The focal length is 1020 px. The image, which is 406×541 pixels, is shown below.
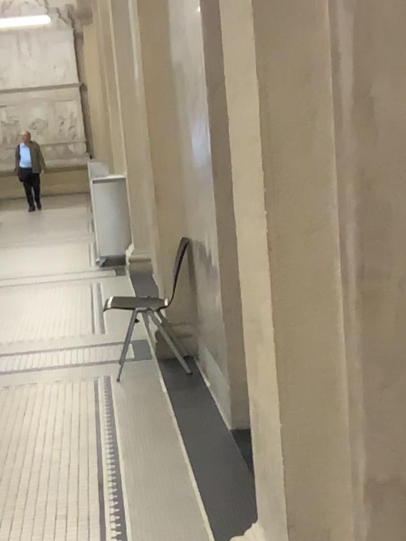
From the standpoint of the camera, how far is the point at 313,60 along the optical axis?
2.44 metres

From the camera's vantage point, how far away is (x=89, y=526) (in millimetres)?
3924

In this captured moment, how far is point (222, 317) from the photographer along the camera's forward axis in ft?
15.5

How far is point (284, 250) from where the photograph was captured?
2.52 m

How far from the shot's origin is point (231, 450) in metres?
4.51

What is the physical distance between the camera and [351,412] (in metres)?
2.51

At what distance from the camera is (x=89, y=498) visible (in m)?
4.23

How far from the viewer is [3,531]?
3933 mm

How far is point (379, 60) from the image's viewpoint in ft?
7.64
